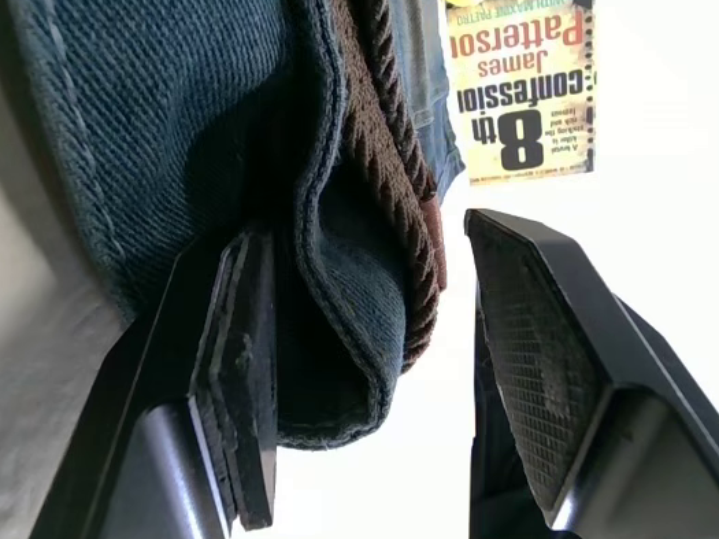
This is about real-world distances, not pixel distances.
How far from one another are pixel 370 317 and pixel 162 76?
0.179 ft

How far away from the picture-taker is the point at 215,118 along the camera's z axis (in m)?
0.09

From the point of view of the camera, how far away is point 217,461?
0.206ft

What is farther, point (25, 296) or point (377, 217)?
point (377, 217)

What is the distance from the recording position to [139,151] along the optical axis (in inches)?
2.98

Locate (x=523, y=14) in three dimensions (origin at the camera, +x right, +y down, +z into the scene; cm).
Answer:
(22.1, -34.3, 71.8)

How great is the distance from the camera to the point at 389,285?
11.3cm

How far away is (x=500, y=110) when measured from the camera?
79.3cm

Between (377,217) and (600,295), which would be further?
(377,217)

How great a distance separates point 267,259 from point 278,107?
1.07 inches

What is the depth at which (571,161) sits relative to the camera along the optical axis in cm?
81.6

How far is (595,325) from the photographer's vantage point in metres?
0.06

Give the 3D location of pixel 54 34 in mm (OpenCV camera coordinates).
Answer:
(-37, -29, 63)

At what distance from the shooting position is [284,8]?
0.09m

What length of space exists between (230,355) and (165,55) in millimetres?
43

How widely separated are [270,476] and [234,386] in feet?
0.07

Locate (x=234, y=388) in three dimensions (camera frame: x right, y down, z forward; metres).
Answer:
(-0.014, 0.013, 0.061)

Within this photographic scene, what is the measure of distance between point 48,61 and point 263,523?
6.6cm

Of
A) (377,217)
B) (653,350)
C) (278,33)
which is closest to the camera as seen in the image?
(653,350)

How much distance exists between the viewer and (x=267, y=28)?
0.08 metres

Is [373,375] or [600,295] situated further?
[373,375]

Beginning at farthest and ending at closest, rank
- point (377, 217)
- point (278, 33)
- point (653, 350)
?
point (377, 217)
point (278, 33)
point (653, 350)

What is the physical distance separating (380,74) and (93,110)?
0.220 ft
